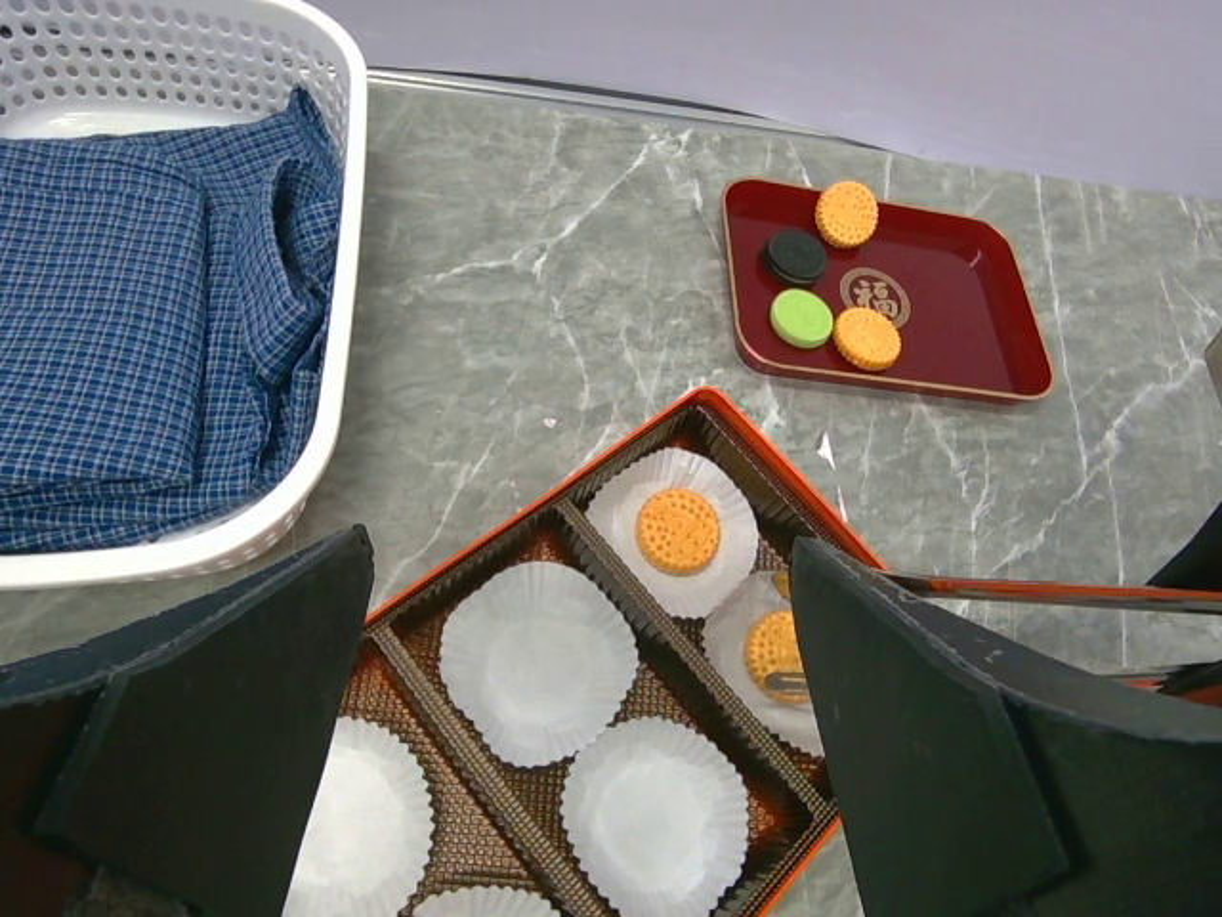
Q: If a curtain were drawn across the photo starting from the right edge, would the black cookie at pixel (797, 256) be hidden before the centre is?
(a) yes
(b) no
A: a
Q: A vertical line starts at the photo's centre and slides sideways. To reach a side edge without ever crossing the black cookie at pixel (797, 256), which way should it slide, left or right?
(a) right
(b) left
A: b
